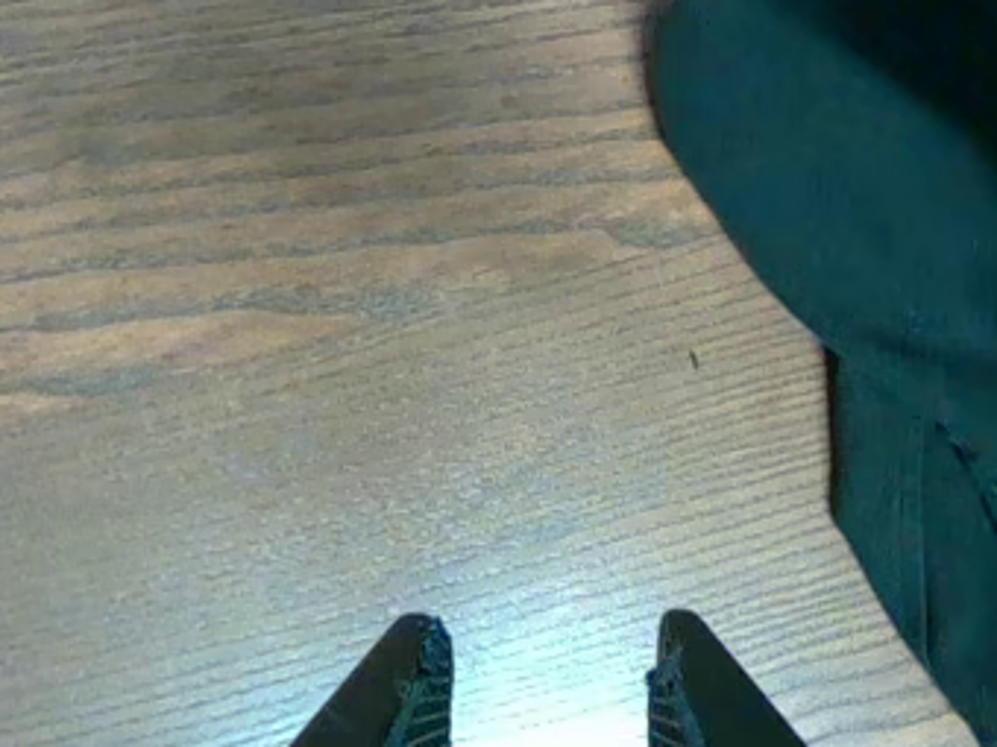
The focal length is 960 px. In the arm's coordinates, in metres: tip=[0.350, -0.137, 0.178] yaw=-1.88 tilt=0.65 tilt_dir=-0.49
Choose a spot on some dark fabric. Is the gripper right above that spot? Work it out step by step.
Dark fabric: pixel (866, 112)
Spot straight below the gripper: (440, 555)
Error right in the image: about 0.125 m
Error up in the image: about 0.134 m
Image right, in the arm's axes = (cos(yaw), sin(yaw)) = (cos(-1.88), sin(-1.88)) = (-0.304, -0.953)
Image up, in the arm's axes = (-sin(yaw), cos(yaw)) = (0.953, -0.304)
Move = error right * image right + error up * image up = 0.125 * (-0.304, -0.953) + 0.134 * (0.953, -0.304) = (0.090, -0.160) m
Target = tip + move = (0.350, -0.137) + (0.090, -0.160) = (0.440, -0.297) m
Length of the move = sqrt(0.090^2 + (-0.160)^2) = 0.184 m
Lined up (within 0.02 m)? 0.184 >= 0.02, so no
